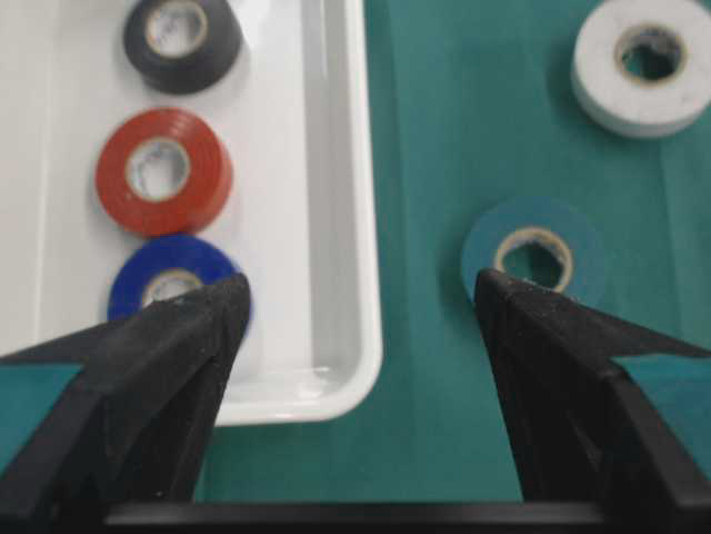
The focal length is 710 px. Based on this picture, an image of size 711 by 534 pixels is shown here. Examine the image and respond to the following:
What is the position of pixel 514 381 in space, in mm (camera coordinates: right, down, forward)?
(34, 24, 140)

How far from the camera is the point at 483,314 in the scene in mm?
154

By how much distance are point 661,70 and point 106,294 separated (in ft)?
1.079

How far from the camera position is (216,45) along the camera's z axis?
39.9cm

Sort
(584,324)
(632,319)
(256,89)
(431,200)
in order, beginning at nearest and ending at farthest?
(584,324) → (632,319) → (431,200) → (256,89)

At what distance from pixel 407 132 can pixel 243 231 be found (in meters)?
0.107

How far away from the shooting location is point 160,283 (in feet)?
1.247

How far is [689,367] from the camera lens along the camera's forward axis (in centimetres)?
10.0

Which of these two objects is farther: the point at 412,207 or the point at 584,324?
the point at 412,207

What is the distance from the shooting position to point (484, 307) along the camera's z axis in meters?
0.152

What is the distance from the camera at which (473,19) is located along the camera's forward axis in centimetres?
40.2

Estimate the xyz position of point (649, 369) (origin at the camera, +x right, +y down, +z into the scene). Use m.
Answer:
(0.043, 0.015, 0.100)

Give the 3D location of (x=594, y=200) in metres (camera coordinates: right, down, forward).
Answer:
(0.131, -0.032, 0.371)

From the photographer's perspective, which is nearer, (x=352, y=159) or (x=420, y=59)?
(x=352, y=159)

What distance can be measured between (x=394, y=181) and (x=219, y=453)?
173 millimetres

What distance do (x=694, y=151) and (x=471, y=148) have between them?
0.379ft

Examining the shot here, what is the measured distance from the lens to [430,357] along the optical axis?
36.5cm

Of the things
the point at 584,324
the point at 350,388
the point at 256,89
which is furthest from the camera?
the point at 256,89

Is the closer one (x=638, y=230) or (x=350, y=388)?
(x=350, y=388)

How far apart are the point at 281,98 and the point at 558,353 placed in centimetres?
32.4

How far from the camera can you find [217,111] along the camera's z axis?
41.4 centimetres

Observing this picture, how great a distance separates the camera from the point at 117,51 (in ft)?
1.419

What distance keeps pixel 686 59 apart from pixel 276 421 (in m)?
0.275
